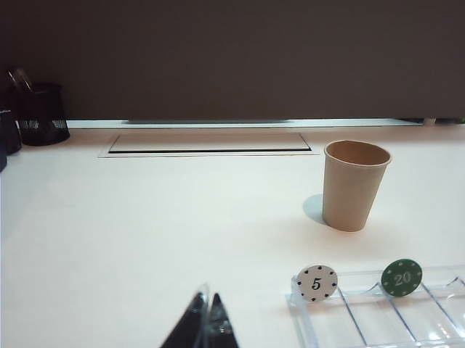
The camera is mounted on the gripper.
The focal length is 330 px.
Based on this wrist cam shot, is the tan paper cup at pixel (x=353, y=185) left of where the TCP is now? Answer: no
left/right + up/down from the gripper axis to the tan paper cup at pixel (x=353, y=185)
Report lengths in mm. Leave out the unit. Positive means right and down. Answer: [132, 106]
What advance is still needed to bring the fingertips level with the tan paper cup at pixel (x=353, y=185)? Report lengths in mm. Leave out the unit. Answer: 248
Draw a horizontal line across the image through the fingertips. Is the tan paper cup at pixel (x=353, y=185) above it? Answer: yes
